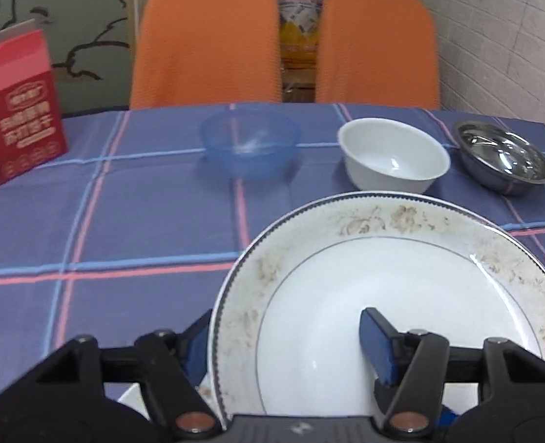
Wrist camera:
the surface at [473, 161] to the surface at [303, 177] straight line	0.199 m
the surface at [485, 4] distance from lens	0.810 m
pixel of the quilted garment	Quilted garment not visible
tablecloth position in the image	[48, 245]
